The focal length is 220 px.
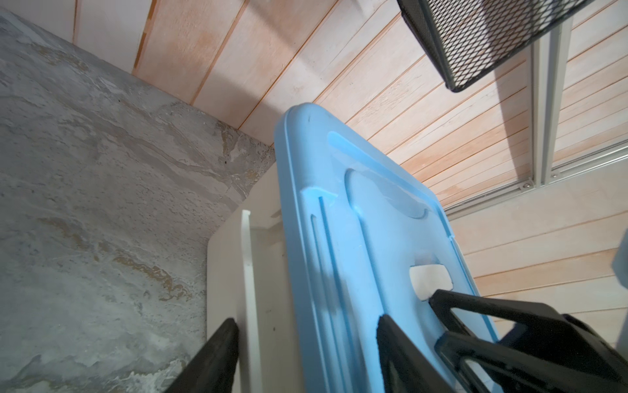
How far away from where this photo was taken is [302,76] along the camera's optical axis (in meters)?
0.303

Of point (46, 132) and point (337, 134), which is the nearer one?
point (337, 134)

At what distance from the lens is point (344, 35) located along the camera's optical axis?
26.9cm

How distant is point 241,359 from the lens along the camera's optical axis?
8.5 cm

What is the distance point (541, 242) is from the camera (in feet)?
2.103

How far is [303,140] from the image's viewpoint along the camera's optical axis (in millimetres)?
126

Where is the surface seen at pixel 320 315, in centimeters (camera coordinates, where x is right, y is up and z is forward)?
(0.5, -4.3, 8.9)

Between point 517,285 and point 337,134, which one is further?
point 517,285

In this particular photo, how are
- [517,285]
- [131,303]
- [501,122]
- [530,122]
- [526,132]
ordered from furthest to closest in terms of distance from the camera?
[517,285] → [526,132] → [501,122] → [530,122] → [131,303]

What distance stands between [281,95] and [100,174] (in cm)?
22.8

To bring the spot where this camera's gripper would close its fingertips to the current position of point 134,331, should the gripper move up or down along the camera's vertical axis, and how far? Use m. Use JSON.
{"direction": "down", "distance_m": 0.046}

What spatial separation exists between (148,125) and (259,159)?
0.153 meters

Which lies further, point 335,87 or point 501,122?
point 501,122

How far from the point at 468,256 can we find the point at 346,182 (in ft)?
2.701

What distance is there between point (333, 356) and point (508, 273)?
86.2 cm

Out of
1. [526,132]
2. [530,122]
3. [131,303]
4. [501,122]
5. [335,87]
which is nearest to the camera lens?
[131,303]

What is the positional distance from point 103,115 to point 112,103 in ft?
0.063

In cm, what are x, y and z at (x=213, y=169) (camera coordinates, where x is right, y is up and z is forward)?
(-12.5, 4.1, 29.2)

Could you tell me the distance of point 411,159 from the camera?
0.514 metres

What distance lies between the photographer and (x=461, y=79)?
16.3 cm

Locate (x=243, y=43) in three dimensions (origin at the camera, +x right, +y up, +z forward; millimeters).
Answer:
(-75, 174, 257)

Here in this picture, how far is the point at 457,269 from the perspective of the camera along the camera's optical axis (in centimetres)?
27.9

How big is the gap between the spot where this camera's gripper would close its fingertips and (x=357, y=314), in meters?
0.026

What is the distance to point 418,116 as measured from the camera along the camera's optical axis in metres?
0.405

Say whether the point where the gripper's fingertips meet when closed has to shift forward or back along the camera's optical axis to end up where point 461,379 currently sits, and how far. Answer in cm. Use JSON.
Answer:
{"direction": "forward", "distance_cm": 4.1}

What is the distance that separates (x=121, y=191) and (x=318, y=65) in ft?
0.866

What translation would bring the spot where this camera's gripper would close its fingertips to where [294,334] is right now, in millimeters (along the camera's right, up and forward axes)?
(-5, -4, 5)
